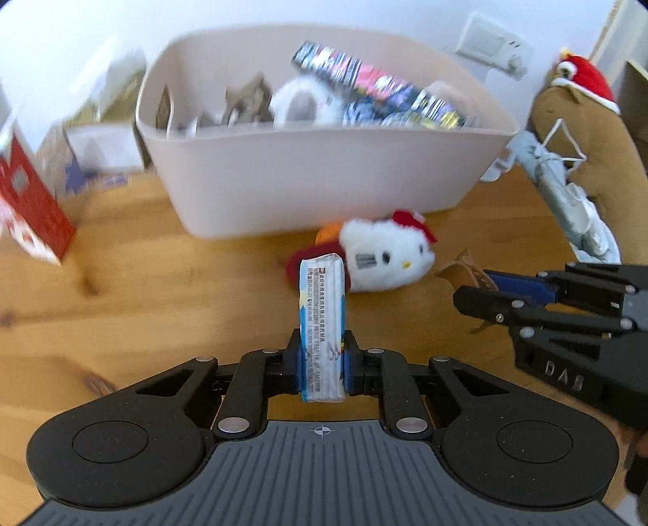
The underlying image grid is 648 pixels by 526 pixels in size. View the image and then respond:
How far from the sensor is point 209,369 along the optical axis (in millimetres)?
86

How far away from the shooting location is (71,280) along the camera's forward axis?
0.180 metres

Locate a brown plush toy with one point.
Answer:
(587, 121)

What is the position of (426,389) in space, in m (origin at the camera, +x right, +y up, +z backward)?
(0.033, -0.039, -0.087)

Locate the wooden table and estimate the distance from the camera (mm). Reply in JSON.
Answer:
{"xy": [141, 304], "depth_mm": 184}

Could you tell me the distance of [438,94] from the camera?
21.5 centimetres

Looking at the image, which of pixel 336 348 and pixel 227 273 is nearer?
pixel 336 348

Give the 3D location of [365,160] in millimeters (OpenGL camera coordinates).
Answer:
(24, 61, -165)

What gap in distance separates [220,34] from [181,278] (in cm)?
22.1

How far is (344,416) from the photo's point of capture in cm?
16.8

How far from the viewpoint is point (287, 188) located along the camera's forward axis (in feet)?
0.572

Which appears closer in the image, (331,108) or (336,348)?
(336,348)

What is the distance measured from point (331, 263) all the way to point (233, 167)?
0.239ft

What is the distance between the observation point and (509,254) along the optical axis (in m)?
0.257

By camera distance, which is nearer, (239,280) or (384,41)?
(239,280)

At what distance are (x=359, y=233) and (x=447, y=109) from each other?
104mm

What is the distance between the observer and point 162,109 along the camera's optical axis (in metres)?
0.184

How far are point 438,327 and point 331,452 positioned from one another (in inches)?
6.92

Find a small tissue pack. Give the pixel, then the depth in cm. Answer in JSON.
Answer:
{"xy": [323, 320], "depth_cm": 12.2}

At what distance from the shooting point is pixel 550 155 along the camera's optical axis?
325 mm
